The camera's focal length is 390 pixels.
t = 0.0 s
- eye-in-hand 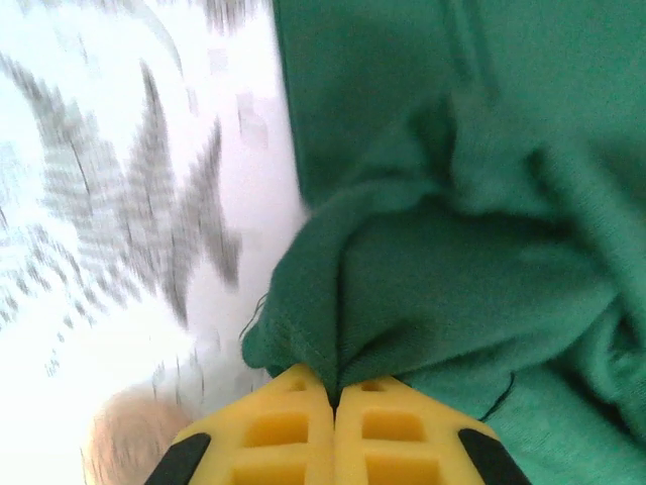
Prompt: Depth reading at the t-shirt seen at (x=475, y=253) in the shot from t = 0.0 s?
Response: 107 mm

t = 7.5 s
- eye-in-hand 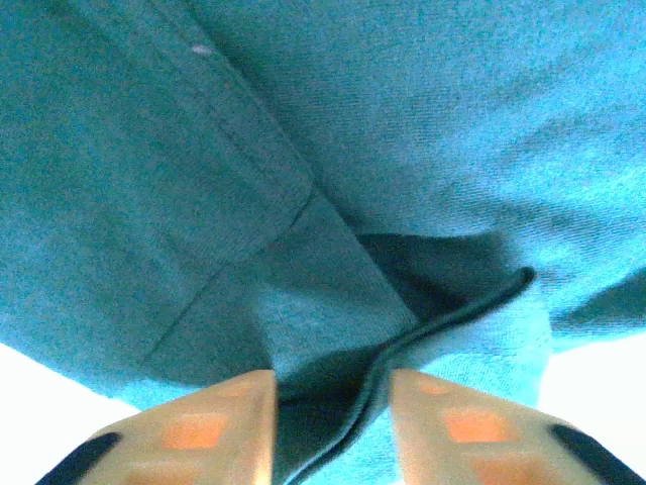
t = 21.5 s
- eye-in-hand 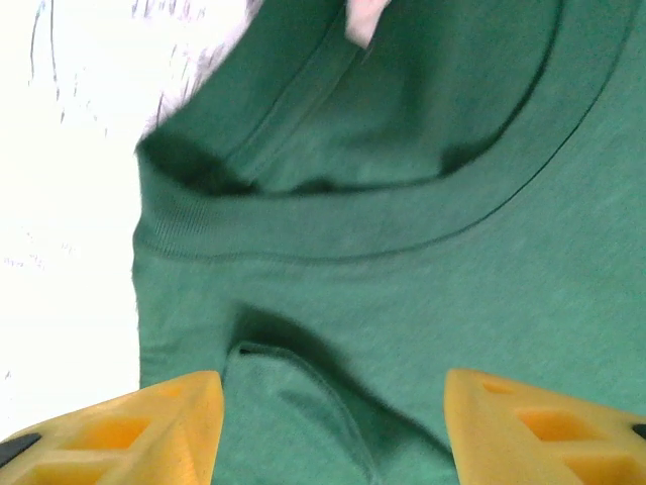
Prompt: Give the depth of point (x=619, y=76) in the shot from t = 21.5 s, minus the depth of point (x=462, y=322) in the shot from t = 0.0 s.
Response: 39 mm

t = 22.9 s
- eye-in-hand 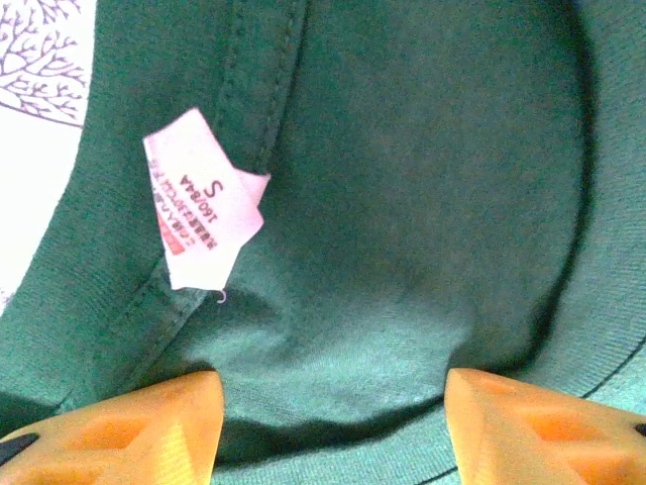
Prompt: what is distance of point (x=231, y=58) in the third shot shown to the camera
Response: 121 mm

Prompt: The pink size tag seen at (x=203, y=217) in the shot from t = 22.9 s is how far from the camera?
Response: 68 mm

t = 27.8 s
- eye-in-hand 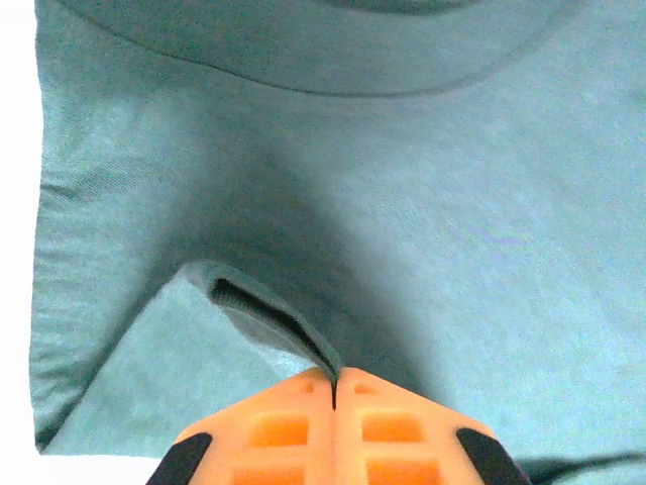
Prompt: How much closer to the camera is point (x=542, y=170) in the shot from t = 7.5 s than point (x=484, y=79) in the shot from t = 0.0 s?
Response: 35 mm

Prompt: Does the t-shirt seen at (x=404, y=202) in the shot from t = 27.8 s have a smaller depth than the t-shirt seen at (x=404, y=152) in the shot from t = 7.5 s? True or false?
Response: False

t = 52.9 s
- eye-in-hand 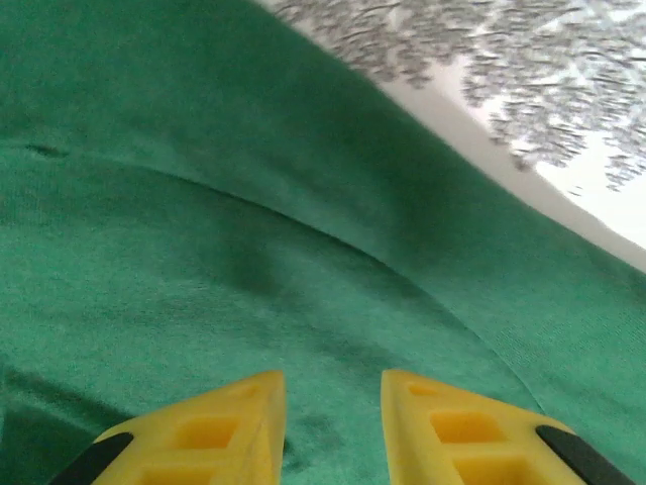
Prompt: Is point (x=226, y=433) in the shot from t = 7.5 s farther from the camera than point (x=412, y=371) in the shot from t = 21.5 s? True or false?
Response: False

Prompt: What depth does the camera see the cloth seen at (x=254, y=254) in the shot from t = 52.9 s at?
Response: 104 mm

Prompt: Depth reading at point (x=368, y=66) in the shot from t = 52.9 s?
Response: 91 mm

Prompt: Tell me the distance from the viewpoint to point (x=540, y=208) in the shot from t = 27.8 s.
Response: 172 mm

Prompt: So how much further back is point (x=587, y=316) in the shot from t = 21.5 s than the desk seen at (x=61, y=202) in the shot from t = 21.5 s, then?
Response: 40 mm

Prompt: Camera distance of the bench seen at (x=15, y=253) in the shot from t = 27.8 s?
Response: 133 mm

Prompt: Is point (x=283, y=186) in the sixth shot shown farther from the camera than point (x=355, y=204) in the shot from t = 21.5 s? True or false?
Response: False

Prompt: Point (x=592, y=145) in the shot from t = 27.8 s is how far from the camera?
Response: 163 mm

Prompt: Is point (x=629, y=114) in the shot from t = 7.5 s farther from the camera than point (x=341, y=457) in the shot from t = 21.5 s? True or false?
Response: False

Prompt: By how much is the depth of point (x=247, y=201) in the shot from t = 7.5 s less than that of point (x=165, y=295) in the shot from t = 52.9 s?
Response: 21 mm

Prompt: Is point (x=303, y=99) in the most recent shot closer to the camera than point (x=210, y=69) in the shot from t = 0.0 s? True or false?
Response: True

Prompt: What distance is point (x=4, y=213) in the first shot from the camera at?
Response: 118 mm

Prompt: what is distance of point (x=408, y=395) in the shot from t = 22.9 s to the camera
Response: 93 mm

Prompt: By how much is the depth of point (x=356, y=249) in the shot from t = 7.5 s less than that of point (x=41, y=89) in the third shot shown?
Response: 30 mm

